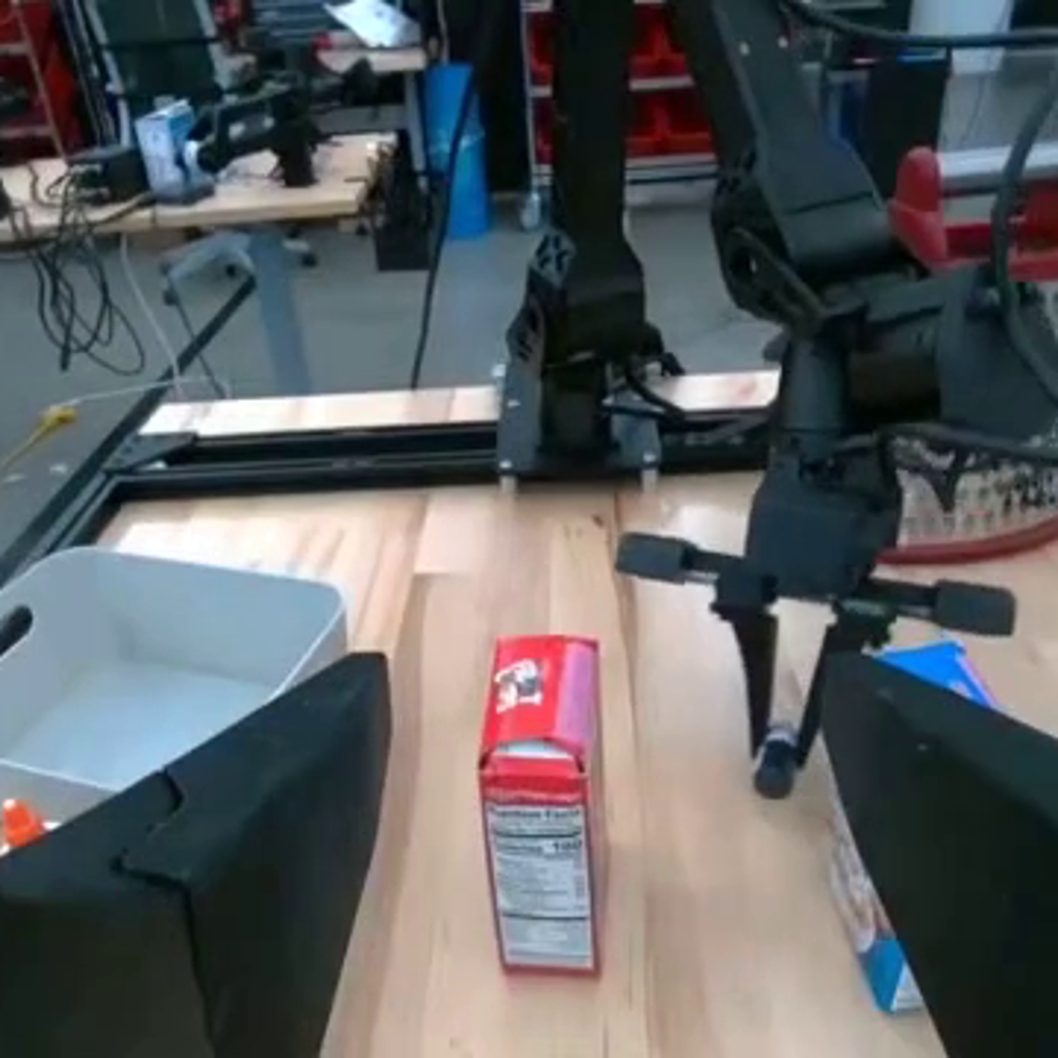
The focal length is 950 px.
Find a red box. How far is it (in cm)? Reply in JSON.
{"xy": [542, 794], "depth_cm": 32.8}
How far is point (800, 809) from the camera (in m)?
0.45
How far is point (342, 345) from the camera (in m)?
3.27
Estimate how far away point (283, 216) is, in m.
1.88
